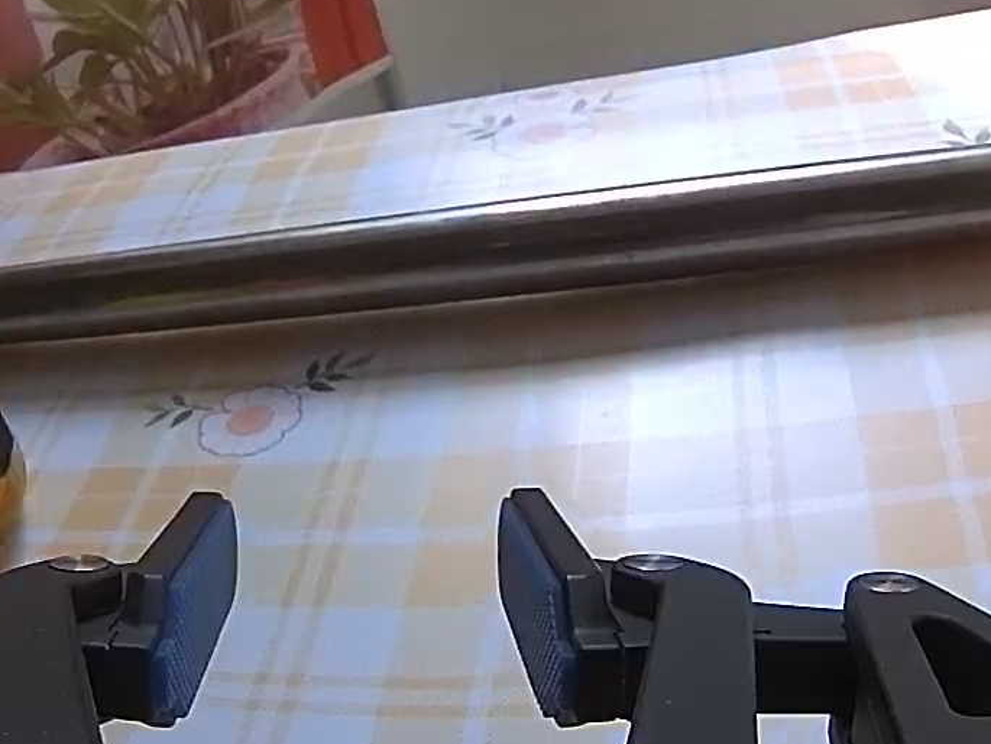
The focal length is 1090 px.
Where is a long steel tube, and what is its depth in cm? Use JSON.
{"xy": [758, 219], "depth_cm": 28.2}
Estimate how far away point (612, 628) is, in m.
0.096
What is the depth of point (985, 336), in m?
0.244
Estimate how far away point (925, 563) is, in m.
0.198
